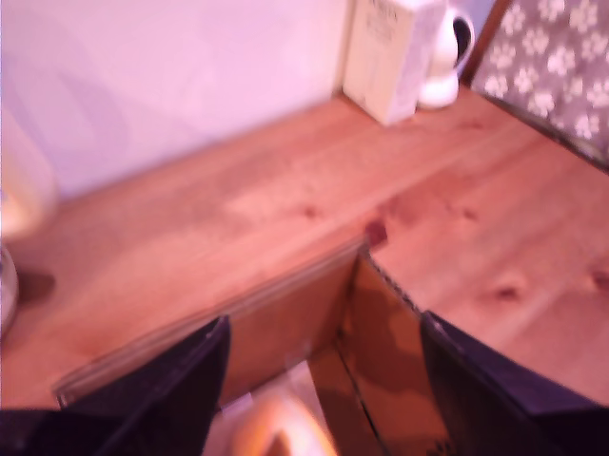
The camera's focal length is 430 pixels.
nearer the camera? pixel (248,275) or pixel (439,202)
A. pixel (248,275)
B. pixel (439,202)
A. pixel (248,275)
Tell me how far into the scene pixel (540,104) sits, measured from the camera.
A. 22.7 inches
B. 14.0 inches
A. 22.7 inches
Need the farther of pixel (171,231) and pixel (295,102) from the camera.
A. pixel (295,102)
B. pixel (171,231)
A. pixel (295,102)
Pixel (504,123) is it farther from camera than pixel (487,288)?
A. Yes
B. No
A. Yes
